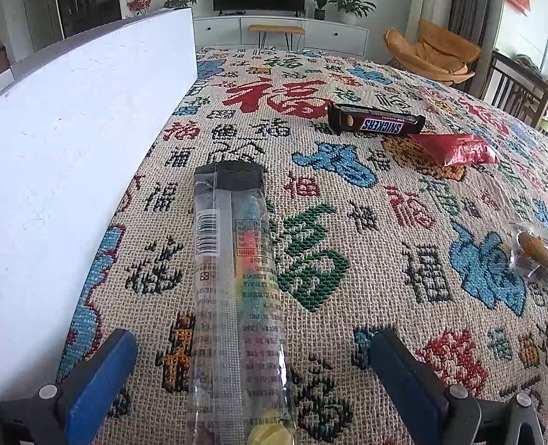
The camera's distance to the spot at pixel (408, 423) comes out to 6.2 centimeters.
Between the spot at pixel (452, 376) and the spot at pixel (149, 180), the greater distance from the camera belongs to the spot at pixel (149, 180).
The vector from the spot at pixel (203, 244) to the spot at pixel (113, 350) has a length of 6.5 centimeters.
In this photo, of the spot at pixel (113, 350) and the spot at pixel (438, 201), the more distant one is the spot at pixel (438, 201).
